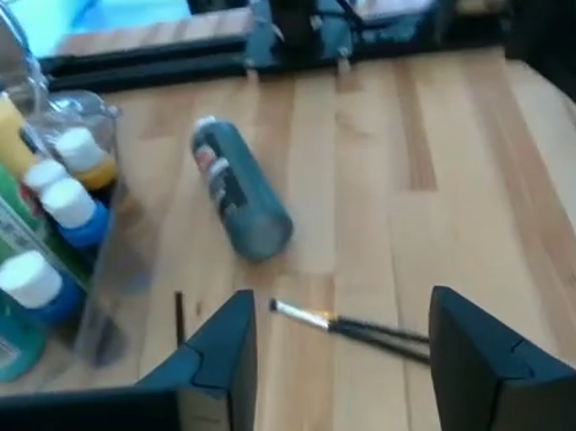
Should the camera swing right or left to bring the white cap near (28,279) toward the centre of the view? left
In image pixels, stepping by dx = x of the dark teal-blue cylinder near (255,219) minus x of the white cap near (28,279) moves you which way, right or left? right
